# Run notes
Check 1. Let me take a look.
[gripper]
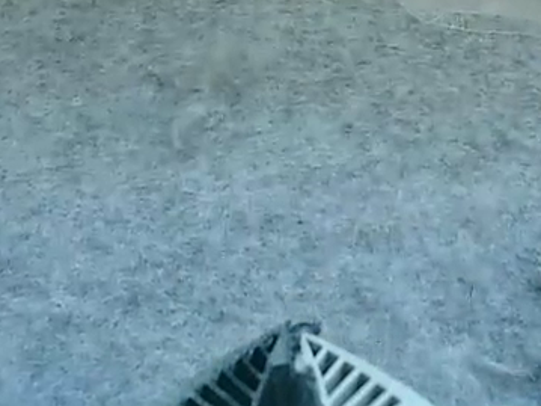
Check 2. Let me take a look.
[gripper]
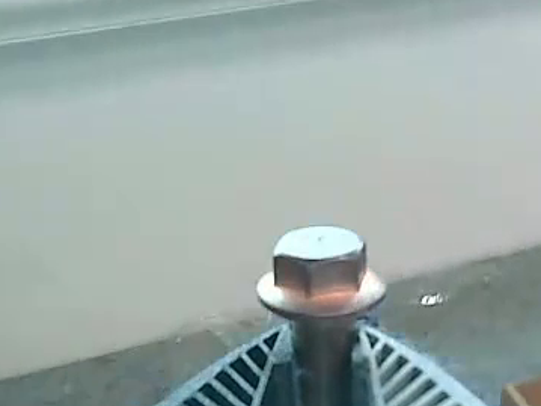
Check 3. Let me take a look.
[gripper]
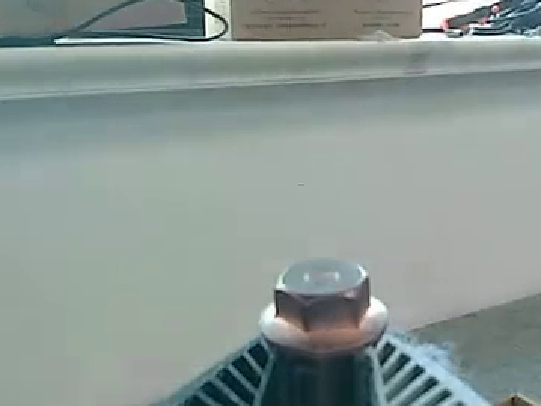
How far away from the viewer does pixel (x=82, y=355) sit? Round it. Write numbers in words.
fifty centimetres
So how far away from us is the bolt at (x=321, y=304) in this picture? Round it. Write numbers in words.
twelve centimetres
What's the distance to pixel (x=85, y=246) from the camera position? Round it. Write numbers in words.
forty-nine centimetres
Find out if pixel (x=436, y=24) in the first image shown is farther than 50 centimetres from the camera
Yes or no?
no
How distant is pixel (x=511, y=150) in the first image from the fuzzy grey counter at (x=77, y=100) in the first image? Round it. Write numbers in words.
nineteen centimetres
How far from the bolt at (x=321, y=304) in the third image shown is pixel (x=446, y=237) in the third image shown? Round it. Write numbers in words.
fifty-four centimetres
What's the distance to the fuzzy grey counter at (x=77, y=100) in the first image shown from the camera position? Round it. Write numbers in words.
thirty-one centimetres
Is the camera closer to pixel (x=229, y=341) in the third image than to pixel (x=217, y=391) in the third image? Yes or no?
no
